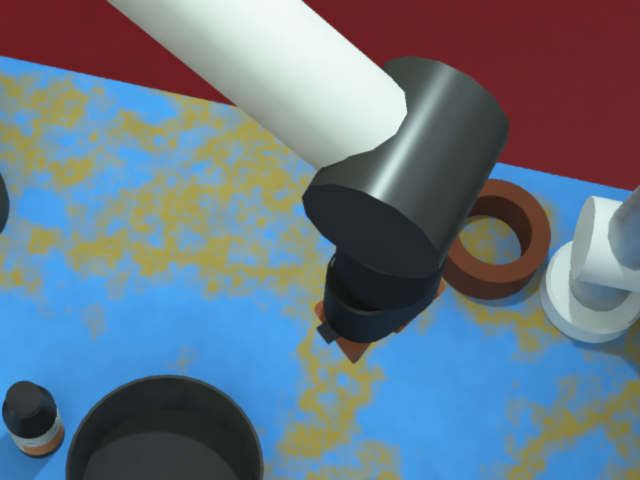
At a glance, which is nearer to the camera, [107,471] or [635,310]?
[107,471]

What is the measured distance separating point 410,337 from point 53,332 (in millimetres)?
351

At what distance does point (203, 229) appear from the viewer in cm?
126.9

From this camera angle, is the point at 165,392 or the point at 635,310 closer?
the point at 165,392

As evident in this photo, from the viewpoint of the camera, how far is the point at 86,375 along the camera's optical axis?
1197 mm

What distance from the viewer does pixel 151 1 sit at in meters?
0.650

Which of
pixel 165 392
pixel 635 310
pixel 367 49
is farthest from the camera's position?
pixel 367 49

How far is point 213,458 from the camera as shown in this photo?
1.171 metres

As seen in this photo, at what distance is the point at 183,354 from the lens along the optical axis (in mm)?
1214

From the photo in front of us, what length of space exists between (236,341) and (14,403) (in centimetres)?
24.7

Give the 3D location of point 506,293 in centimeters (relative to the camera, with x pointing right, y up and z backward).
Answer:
(18.8, -5.4, -125.6)

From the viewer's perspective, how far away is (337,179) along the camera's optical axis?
0.683 metres

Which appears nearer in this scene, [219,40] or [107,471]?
[219,40]

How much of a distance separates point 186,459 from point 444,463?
246 mm

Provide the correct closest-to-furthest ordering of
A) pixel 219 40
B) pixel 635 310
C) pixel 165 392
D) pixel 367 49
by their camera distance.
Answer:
pixel 219 40 → pixel 165 392 → pixel 635 310 → pixel 367 49

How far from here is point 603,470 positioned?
1205mm

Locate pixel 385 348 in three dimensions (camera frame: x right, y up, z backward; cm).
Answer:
(6.5, -10.8, -123.5)

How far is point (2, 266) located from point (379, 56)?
1353 mm

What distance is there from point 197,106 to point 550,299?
1.384 ft

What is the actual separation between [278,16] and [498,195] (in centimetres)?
63.5

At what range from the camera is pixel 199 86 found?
7.847 feet

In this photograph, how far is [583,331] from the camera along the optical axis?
1231 mm

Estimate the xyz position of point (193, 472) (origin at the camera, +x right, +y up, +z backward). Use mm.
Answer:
(-118, -218, -1164)
